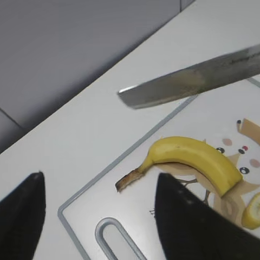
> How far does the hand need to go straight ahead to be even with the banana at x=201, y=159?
About 21.1 centimeters, forward only.
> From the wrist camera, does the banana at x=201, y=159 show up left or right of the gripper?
The banana at x=201, y=159? right.
